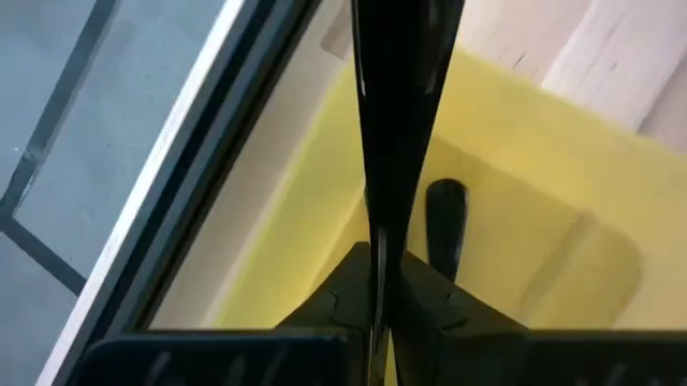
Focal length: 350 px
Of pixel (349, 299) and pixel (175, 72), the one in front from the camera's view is pixel (349, 299).
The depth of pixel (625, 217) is 0.129 m.
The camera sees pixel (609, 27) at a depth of 0.129 m.
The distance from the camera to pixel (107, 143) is 1.147 m.
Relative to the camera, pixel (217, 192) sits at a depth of 0.160 m.
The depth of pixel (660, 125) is 0.126 m.
